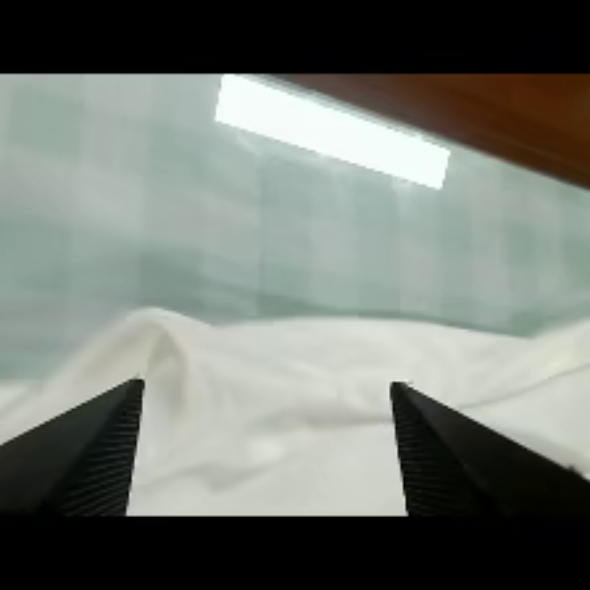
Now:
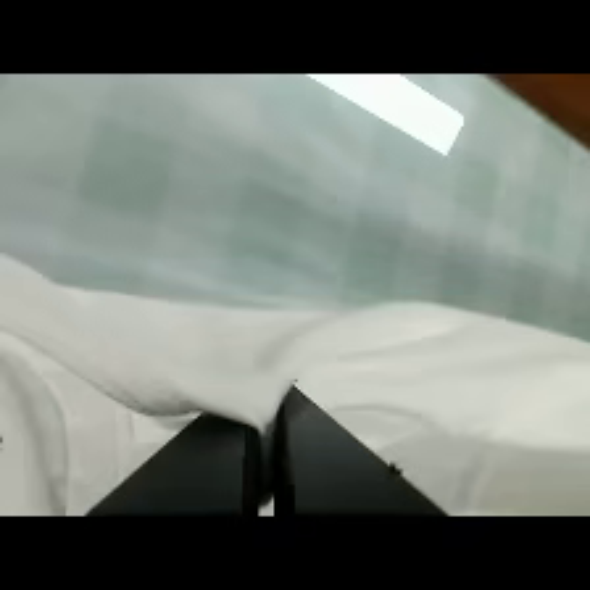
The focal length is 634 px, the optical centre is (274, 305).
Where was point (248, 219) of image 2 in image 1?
[158, 267]
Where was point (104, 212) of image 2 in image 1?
[20, 284]
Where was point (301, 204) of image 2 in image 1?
[207, 244]
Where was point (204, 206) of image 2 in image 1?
[113, 263]
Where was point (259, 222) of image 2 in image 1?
[169, 267]
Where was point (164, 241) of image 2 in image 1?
[81, 298]
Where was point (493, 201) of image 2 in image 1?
[404, 207]
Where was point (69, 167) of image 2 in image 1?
out of view
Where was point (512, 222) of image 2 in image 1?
[428, 222]
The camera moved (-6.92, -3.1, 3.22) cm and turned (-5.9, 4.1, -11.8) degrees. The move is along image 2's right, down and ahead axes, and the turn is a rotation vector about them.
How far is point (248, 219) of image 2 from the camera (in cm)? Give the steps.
Same point in image 1: (158, 267)
Lens distortion: small
Corrected for the turn = (158, 267) rotated by (5.9, -4.1, 11.8) degrees = (126, 172)
Parallax in x = 126 − 248 = -122 px
Pixels from centre = 126 − 274 = -148 px
Depth = (focal length × move right − pixels from centre × move ahead) ÷ parallax = (634 × (-6.92) − (-148) × 3.22) ÷ (-122) = (-4387.28 − (-476.56)) ÷ (-122) = -3910.72 ÷ (-122) = 32.1 cm
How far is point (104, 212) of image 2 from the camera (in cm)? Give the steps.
Same point in image 1: (20, 284)
Lens distortion: small
Corrected for the turn = (20, 284) rotated by (5.9, -4.1, 11.8) degrees = (-21, 158)
Parallax in x = -21 − 104 = -125 px
Pixels from centre = -21 − 274 = -295 px
Depth = (focal length × move right − pixels from centre × move ahead) ÷ parallax = (634 × (-6.92) − (-295) × 3.22) ÷ (-125) = (-4387.28 − (-949.9)) ÷ (-125) = -3437.38 ÷ (-125) = 27.5 cm
